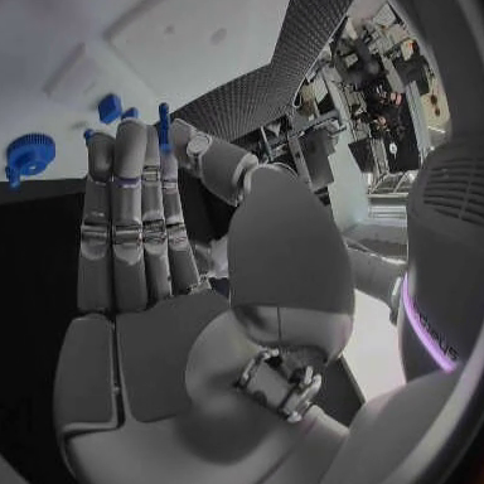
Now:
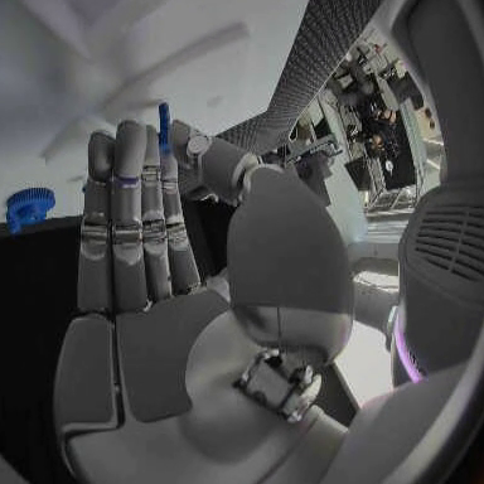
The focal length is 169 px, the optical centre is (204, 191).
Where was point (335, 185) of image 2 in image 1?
[339, 163]
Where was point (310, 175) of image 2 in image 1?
[313, 151]
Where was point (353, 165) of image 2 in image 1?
[357, 146]
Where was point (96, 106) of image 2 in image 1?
[101, 31]
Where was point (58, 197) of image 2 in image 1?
[59, 149]
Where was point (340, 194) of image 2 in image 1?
[344, 173]
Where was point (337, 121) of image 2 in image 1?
[341, 99]
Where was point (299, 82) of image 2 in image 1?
[302, 33]
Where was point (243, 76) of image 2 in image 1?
[247, 13]
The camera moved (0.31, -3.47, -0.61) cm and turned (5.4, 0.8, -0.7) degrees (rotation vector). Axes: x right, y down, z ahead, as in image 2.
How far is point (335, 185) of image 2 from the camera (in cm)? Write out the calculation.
Same point in image 1: (339, 163)
Lens distortion: too large to triangulate
Depth: about 249.4 cm
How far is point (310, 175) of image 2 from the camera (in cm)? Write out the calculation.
Same point in image 1: (313, 151)
Lens distortion: too large to triangulate
Depth: about 123.2 cm
